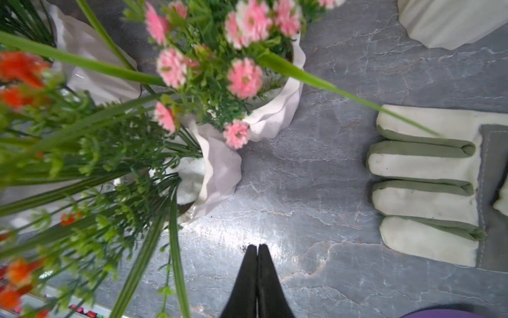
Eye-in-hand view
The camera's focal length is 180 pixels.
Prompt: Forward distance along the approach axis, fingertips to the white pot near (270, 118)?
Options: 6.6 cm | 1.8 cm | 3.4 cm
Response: 6.6 cm

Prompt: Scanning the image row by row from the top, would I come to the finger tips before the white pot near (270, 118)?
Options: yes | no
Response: no

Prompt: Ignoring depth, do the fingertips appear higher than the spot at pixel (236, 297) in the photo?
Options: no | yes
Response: yes

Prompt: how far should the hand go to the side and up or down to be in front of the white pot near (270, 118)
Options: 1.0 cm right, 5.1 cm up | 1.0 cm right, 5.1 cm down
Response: 1.0 cm right, 5.1 cm up

